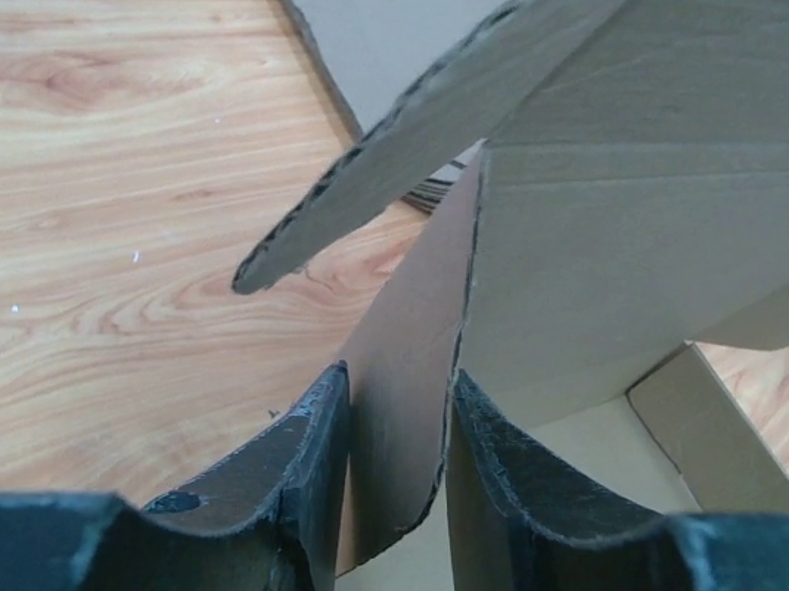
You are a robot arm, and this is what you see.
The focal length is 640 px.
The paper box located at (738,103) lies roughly 93 mm from the fingertips.
